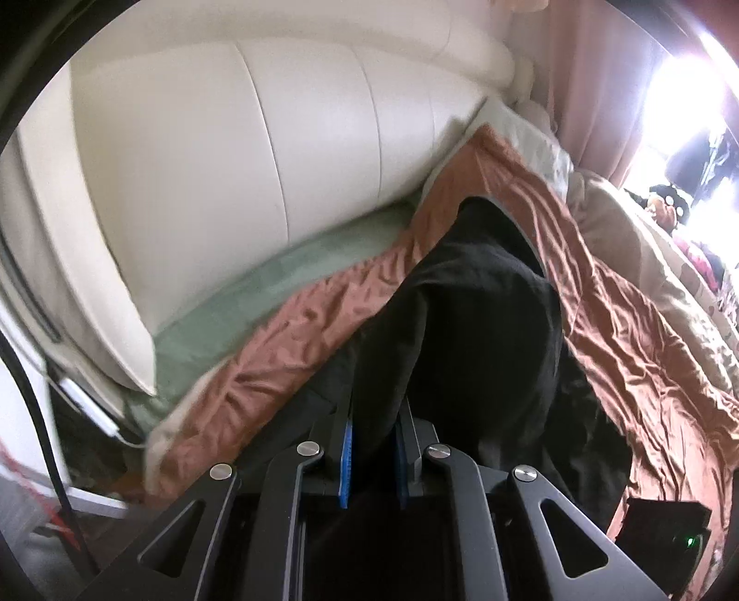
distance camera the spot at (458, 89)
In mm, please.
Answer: 550
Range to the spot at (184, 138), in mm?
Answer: 212
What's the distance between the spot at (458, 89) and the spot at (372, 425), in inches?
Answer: 32.9
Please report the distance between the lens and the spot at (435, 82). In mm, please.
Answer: 479
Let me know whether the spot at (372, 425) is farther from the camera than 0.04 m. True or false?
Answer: true
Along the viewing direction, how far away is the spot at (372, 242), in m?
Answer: 0.569
